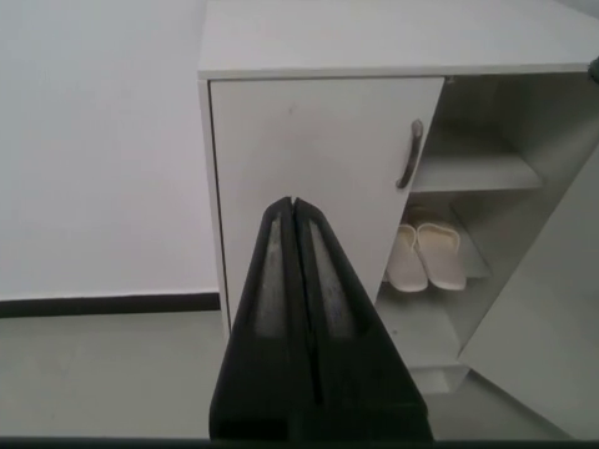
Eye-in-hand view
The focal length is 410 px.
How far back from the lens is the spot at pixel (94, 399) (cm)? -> 90
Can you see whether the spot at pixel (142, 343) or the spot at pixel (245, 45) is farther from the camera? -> spot at pixel (142, 343)
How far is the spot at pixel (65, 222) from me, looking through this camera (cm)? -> 83
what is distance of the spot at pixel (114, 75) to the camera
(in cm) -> 65
